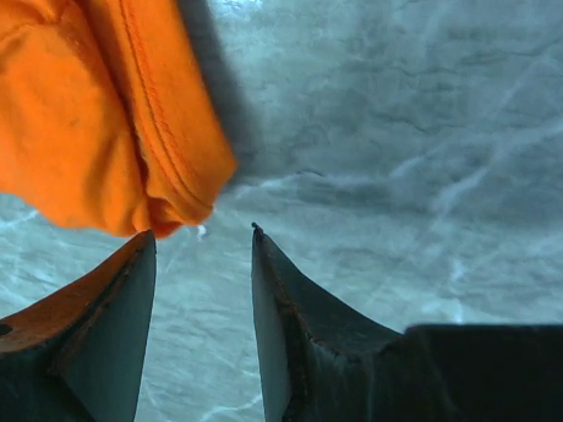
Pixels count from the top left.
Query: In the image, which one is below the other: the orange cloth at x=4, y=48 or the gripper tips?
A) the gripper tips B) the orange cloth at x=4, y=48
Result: A
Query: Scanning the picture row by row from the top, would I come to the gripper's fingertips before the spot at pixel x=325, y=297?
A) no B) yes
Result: B
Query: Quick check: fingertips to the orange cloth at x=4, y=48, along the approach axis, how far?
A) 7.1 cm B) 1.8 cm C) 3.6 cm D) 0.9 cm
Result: C
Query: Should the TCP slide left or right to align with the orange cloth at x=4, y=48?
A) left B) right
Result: A
